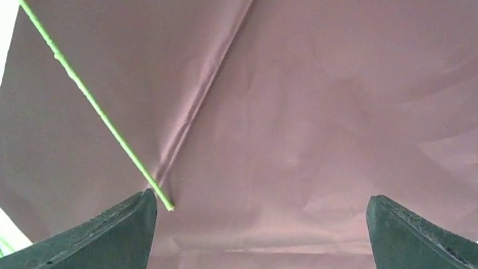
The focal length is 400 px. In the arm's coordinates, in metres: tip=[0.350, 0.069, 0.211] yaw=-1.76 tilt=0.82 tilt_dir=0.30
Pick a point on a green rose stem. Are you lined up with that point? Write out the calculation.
Green rose stem: at (35, 19)
Spot straight below the gripper: (372, 138)
Gap right in the picture ≈ -0.380 m
Gap up in the picture ≈ 0.115 m
Picture right, in the arm's axes = (cos(yaw), sin(yaw)) = (cos(-1.76), sin(-1.76)) = (-0.188, -0.982)
Picture up, in the arm's axes = (-sin(yaw), cos(yaw)) = (0.982, -0.188)
Move = gap right × picture right + gap up × picture up = -0.380 × (-0.188, -0.982) + 0.115 × (0.982, -0.188) = (0.184, 0.352) m
Goal = tip + move = (0.350, 0.069) + (0.184, 0.352) = (0.534, 0.421) m
Length of the move = √(0.184² + 0.352²) = 0.397 m
Lined up (within 0.02 m)? 0.397 ≥ 0.02, so no
